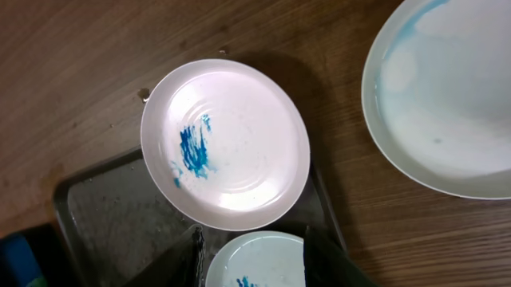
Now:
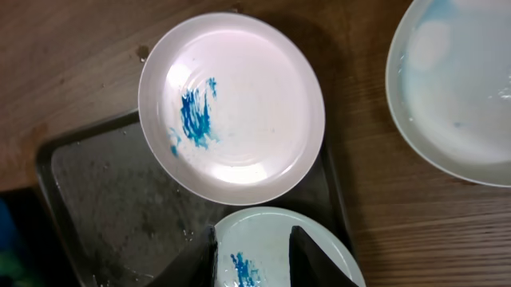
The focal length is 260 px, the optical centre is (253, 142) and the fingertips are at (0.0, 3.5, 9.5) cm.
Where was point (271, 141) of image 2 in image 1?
[265, 167]
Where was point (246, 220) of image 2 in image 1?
[248, 244]
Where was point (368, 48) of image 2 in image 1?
[345, 76]
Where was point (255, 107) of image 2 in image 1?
[246, 137]
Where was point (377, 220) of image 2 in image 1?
[372, 238]
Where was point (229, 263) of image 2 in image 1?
out of view
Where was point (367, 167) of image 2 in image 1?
[357, 186]
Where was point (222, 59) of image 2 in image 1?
[213, 97]
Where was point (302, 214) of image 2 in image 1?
[299, 237]
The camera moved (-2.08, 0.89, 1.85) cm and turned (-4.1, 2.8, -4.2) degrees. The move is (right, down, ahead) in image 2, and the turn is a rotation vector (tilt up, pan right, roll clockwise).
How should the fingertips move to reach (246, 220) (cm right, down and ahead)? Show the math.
Same point in image 1: (248, 244)
Lens distortion: small
Corrected for the turn = (248, 244) rotated by (4.1, -2.8, 4.2) degrees = (229, 222)
Parallax in x = 229 − 246 = -17 px
Pixels from centre = 229 − 253 = -24 px
Depth = (focal length × move right − pixels from centre × move ahead) / parallax = (260 × (-2.08) − (-24) × 1.85) / (-17) = (-540.8 − (-44.4)) / (-17) = -496.4 / (-17) = 29.2 cm
Right of the camera = (x − centre x) × depth / focal length = (246 − 253) × 29.2 / 260 = -0.8 cm
Down from the camera = (y − centre y) × depth / focal length = (220 − 142) × 29.2 / 260 = 8.8 cm
Offset = (right, down, depth) − fingertips = (-0.8, 8.8, 29.2) − (0.0, 3.5, 9.5) = (-0.8, 5.3, 19.7) cm
Between the fingers? no
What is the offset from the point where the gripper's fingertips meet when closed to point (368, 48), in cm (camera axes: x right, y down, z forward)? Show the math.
Same point in image 1: (345, 76)
Lens distortion: small
Corrected for the turn = (345, 76) rotated by (4.1, -2.8, 4.2) degrees = (338, 64)
Parallax in x = 338 − 368 = -30 px
Pixels from centre = 338 − 253 = 85 px
Depth = (focal length × move right − pixels from centre × move ahead) / parallax = (260 × (-2.08) − 85 × 1.85) / (-30) = (-540.8 − 157.25) / (-30) = -698.05 / (-30) = 23.3 cm
Right of the camera ≈ 10.4 cm
Down from the camera ≈ -8.6 cm
Offset = (right, down, depth) − fingertips = (10.4, -8.6, 23.3) − (0.0, 3.5, 9.5) = (10.4, -12.1, 13.8) cm
Between the fingers? no
